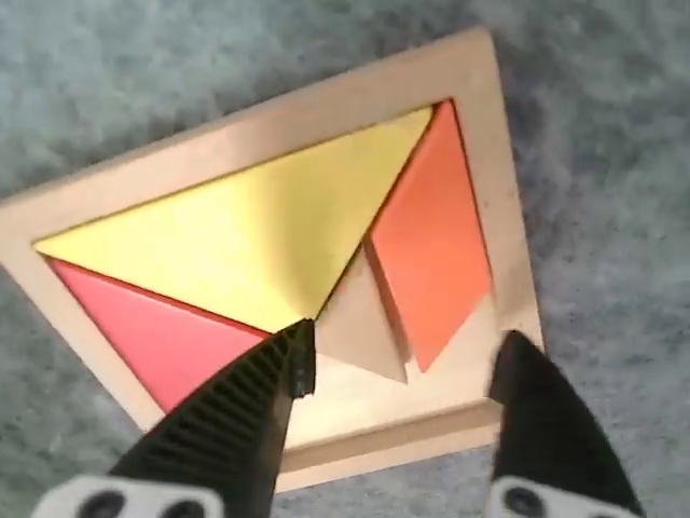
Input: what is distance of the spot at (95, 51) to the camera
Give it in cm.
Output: Close to 10.1 cm.
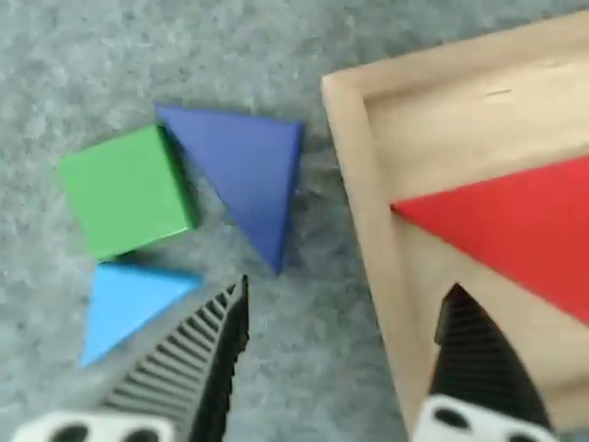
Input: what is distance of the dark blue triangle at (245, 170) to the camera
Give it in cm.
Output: Close to 13.0 cm.
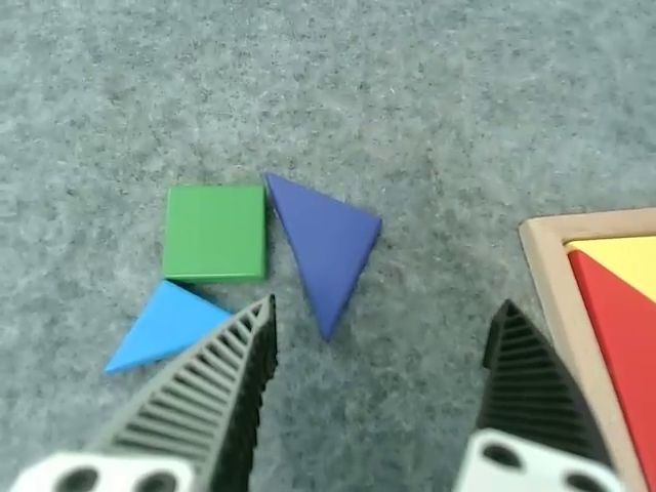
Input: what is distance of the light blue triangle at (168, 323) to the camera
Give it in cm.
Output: Close to 14.8 cm.
